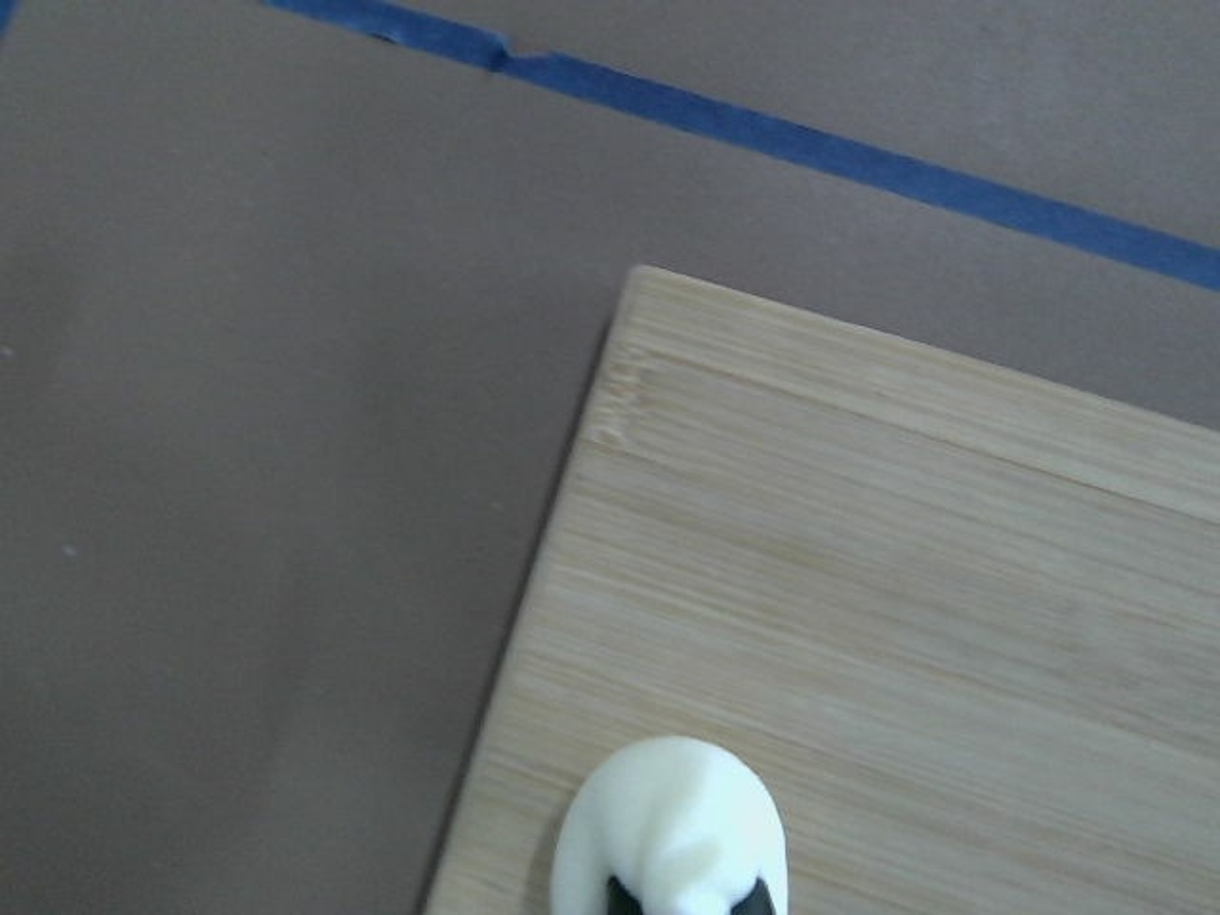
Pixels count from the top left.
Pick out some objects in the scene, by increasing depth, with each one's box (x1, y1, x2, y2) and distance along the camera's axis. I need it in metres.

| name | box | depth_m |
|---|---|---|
| wooden cutting board | [427, 269, 1220, 915] | 0.179 |
| blue tape | [265, 0, 1220, 292] | 0.209 |

